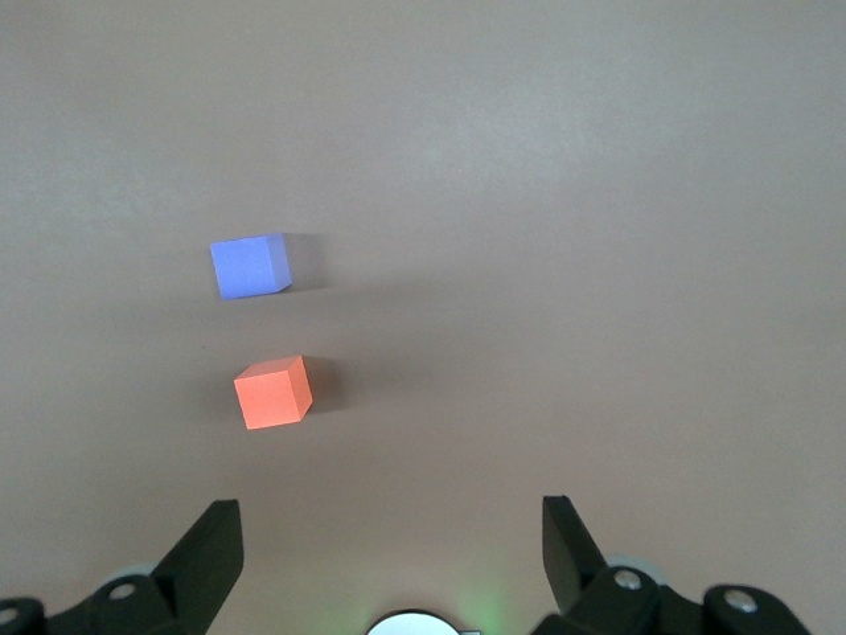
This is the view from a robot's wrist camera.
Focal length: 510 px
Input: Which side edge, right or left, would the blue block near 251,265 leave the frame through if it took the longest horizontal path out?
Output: right
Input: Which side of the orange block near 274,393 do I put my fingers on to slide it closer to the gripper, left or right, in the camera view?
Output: left
